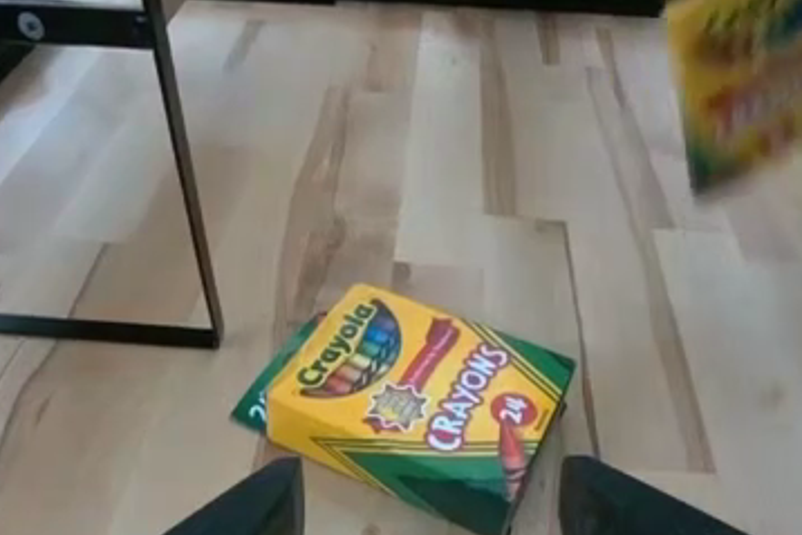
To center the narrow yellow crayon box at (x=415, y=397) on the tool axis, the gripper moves 0.2 inches right and 1.9 inches down.
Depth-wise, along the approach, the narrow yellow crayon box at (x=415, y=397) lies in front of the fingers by 5.8 inches.
